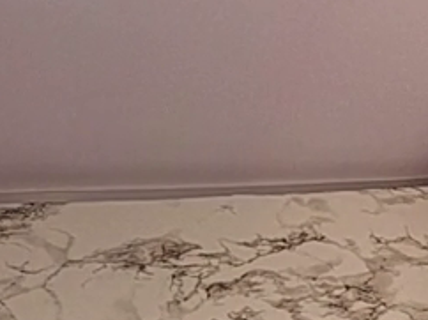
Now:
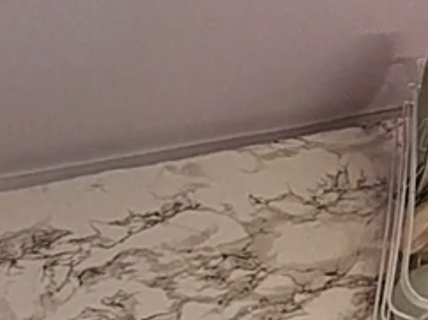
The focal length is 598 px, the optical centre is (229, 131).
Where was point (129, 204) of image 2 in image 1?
[258, 228]
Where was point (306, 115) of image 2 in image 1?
[423, 168]
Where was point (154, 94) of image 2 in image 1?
[292, 124]
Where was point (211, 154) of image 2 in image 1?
[335, 192]
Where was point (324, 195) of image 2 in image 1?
out of view
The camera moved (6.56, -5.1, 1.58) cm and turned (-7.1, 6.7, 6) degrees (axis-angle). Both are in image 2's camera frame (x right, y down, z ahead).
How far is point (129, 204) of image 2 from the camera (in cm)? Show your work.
Match in image 1: (258, 228)
Lens distortion: small
With the camera's turn undone = (258, 228) rotated by (7.1, -6.7, -6) degrees = (194, 153)
Shift in x = 194 - 129 = 65 px
Pixels from centre = 194 - 229 = -35 px
Depth = (focal length * move right - pixels from centre * move ahead) / shift = (598 * 6.56 - (-35) * 1.58) / 65 = (3922.88 - (-55.3)) / 65 = 3978.18 / 65 = 61.2 cm
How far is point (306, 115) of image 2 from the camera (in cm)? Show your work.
Match in image 1: (423, 168)
Lens distortion: too large to triangulate
Depth ~ 78.2 cm
